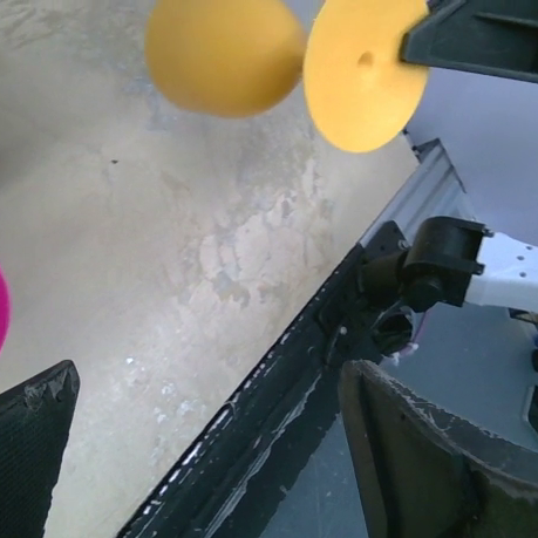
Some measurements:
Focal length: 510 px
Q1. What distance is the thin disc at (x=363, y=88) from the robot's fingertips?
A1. Around 14.8 centimeters.

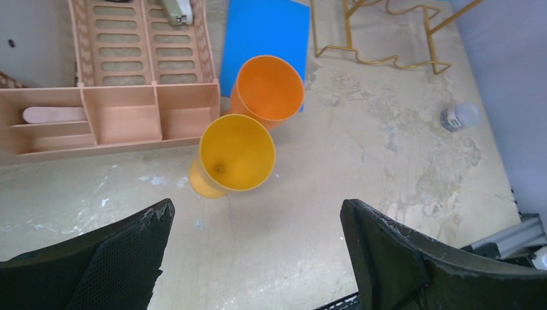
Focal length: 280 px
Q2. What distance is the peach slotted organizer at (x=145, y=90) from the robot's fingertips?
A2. Around 28.7 centimeters.

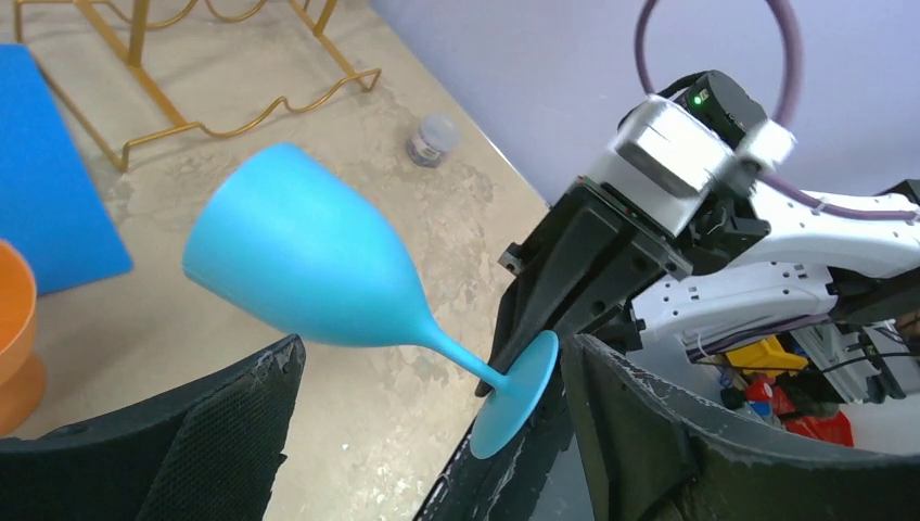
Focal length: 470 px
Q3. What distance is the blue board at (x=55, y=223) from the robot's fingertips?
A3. Around 40.3 centimeters.

